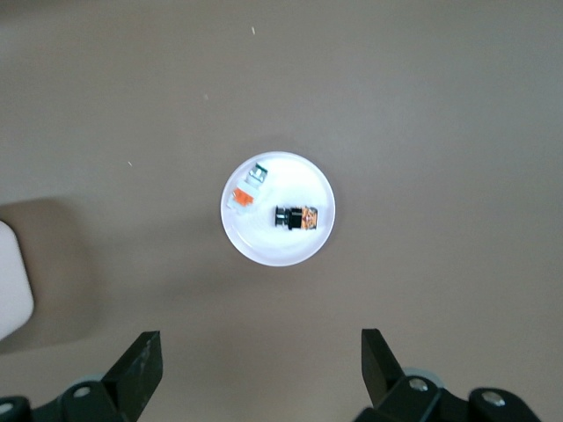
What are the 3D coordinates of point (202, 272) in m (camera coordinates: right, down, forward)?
(-0.138, 0.102, 0.581)

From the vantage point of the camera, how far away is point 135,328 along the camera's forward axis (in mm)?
594

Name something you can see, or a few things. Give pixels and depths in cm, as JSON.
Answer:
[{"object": "switch", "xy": [296, 218], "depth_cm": 54.5}]

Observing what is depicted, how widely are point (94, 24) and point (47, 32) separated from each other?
0.077 metres

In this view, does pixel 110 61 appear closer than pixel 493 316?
Yes

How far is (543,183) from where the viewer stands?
556mm

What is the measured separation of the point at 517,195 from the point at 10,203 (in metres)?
0.853

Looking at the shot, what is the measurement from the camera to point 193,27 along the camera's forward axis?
0.539m

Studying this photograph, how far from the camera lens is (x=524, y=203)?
56.0 cm

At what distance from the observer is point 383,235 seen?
570 millimetres

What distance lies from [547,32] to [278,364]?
2.291ft

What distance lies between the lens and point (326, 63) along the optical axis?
54.2 centimetres

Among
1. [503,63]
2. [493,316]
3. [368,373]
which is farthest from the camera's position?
[493,316]

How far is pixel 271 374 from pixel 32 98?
0.616 metres

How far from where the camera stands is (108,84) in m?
0.550

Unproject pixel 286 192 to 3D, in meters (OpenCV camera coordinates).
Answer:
(0.005, -0.032, 0.564)

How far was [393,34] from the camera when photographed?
1.757 ft
